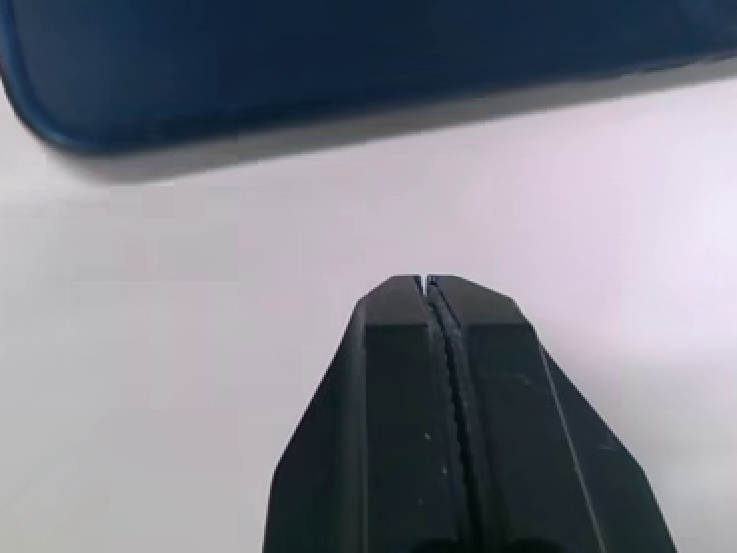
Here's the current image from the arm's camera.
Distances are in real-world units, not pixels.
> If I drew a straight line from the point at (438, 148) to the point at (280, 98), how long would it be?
27 mm
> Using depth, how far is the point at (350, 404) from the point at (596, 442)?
21 mm
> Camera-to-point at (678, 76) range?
144 mm
